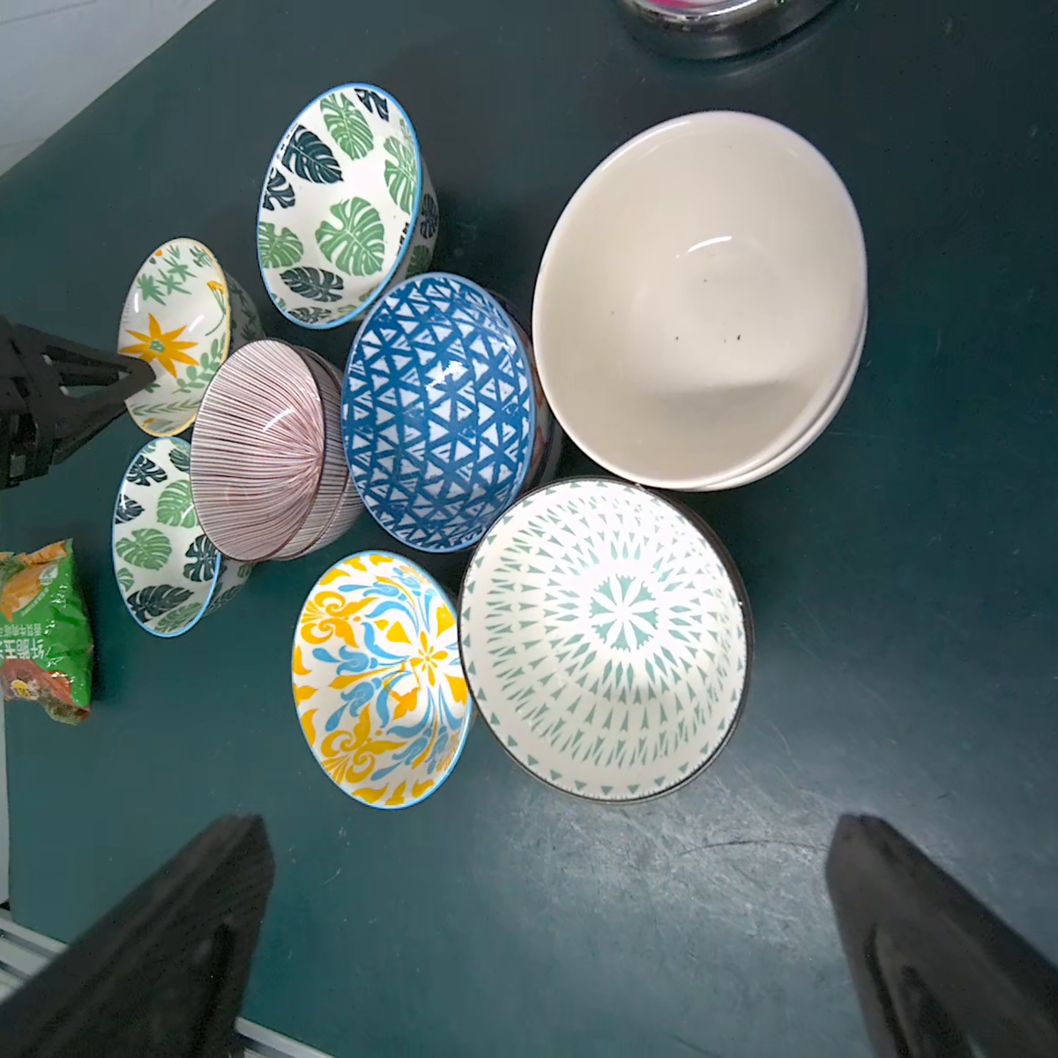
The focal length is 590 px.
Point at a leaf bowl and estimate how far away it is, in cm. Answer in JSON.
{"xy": [174, 570], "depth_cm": 43.5}
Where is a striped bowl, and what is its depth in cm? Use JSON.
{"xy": [273, 490], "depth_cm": 36.9}
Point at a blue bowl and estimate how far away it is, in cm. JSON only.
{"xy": [438, 394], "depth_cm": 32.3}
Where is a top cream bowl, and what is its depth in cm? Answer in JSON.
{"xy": [703, 266], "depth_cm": 24.6}
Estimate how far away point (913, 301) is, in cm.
24.7
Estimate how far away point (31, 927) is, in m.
0.57
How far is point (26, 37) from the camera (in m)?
0.51
